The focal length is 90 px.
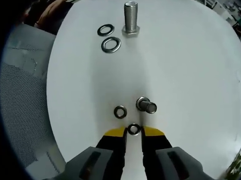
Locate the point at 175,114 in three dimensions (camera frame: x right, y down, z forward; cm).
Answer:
(8.5, 4.0, 11.6)

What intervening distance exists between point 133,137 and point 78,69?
148 mm

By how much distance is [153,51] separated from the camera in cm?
13.2

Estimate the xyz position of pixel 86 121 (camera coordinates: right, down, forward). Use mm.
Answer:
(-58, 52, 133)

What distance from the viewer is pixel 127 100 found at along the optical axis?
0.421 ft

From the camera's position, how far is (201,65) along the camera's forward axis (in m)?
0.116

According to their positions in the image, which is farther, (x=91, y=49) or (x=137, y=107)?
(x=91, y=49)

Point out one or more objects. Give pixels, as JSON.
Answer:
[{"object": "small threaded stud", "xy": [145, 105]}]

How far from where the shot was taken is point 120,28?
5.72 inches

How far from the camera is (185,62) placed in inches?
4.80

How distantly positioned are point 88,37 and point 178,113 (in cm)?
22.2

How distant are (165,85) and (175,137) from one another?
91mm

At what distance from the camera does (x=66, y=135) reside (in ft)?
0.447

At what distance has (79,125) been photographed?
0.134 metres

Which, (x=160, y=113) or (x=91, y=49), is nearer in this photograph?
(x=160, y=113)

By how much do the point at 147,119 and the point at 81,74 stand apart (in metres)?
0.132

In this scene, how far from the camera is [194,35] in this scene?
124 millimetres

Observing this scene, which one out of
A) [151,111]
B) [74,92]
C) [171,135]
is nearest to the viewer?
[151,111]
